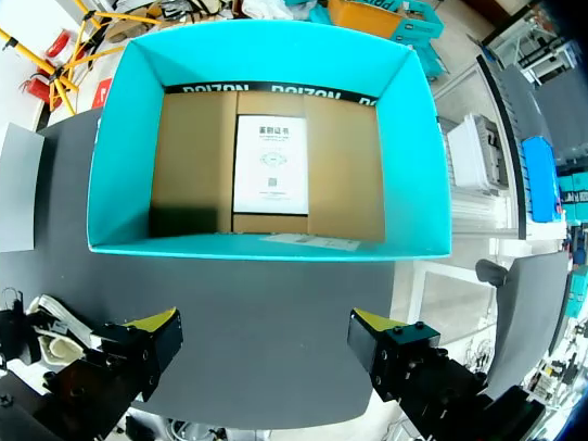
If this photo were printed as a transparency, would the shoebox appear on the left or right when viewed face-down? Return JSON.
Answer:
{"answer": "right"}
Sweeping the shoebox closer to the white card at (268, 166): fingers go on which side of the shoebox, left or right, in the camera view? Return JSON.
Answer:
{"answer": "left"}
